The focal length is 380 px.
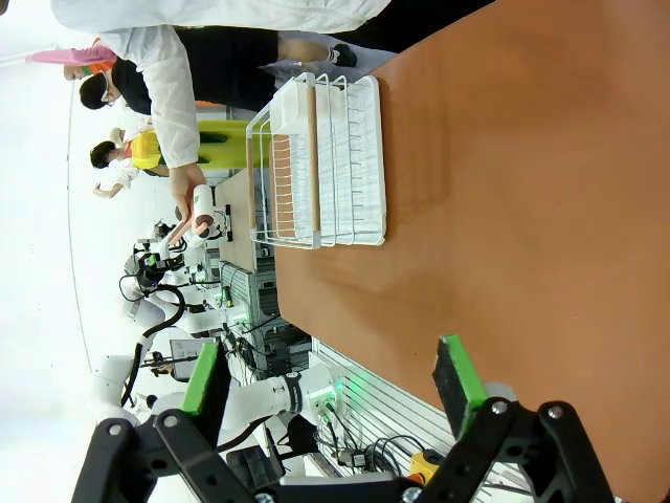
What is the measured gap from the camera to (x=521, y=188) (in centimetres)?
40.9

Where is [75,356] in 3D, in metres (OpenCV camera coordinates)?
(-2.801, 1.054, 3.319)

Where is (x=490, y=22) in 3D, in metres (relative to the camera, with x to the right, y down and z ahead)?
(0.203, -0.309, 0.400)

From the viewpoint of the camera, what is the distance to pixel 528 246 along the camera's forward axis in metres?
0.410

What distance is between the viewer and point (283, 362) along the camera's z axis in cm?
236.7

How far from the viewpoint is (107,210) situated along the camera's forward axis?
348.3 cm

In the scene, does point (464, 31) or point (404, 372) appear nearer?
point (464, 31)

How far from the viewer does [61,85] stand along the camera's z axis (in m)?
3.093

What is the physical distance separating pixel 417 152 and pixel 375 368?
428 millimetres

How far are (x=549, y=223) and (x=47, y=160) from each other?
4409mm

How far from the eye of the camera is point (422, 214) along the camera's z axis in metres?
0.583

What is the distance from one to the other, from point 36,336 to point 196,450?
174.70 inches

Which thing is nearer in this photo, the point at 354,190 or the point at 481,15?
the point at 481,15

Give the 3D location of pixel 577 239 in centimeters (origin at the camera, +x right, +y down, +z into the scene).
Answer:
(25.8, -2.1, 34.8)

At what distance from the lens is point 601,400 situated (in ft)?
1.051

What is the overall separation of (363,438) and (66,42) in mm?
4718

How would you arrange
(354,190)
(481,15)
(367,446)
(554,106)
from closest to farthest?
(554,106)
(481,15)
(354,190)
(367,446)

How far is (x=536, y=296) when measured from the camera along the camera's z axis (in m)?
0.405

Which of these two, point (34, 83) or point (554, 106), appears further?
point (34, 83)

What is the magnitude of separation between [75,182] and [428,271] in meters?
4.052

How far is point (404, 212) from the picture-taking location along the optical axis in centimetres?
62.1

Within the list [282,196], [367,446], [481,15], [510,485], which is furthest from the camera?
[282,196]

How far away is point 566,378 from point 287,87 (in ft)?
2.125
